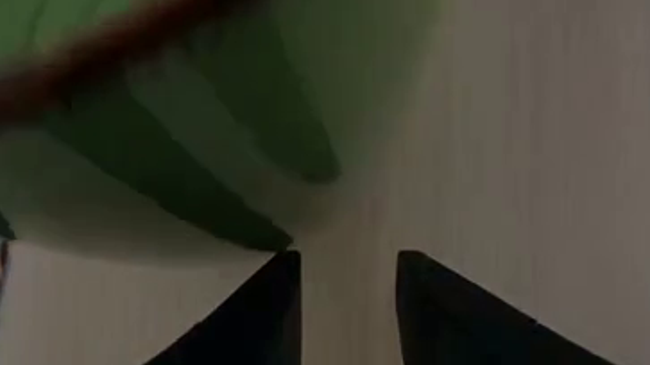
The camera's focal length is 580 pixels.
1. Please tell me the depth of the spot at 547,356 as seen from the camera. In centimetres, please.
Approx. 6.7 centimetres
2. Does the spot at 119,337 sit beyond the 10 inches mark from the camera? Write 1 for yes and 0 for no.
0
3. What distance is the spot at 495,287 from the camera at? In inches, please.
Approx. 4.9 inches
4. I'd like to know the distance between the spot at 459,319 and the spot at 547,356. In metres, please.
Approx. 0.013 metres
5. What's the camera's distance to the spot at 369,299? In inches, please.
Approx. 5.0 inches
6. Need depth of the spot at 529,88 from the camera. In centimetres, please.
Approx. 13.8 centimetres
